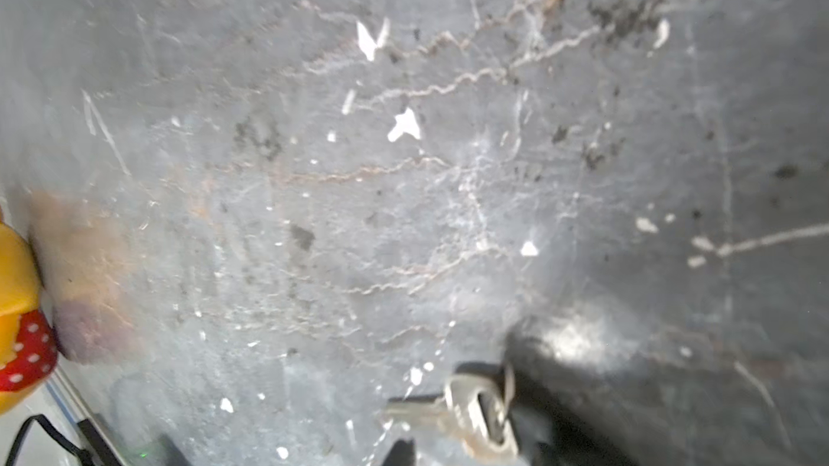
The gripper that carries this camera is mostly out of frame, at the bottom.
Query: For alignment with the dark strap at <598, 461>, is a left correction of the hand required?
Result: Nope.
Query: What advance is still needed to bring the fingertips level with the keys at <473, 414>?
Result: 0.019 m.
